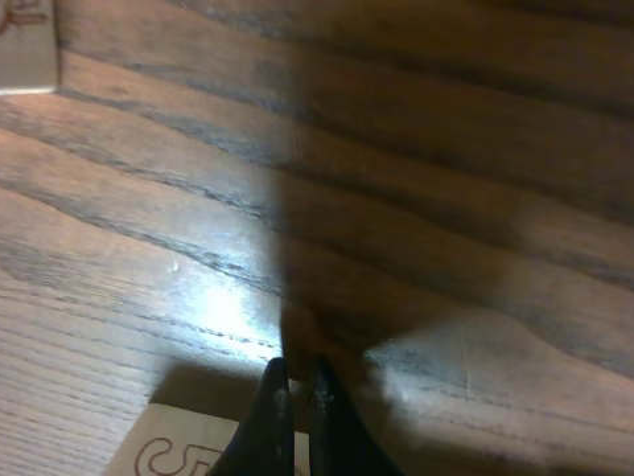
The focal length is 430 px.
The photo places point (486, 279) at a depth of 8.8 cm.
Point (106, 282) sits 9.8 cm from the camera.
Seen from the camera, point (94, 177) lies at a depth of 9.0 cm.
From the lens, point (429, 114) is about 7.8 cm away.
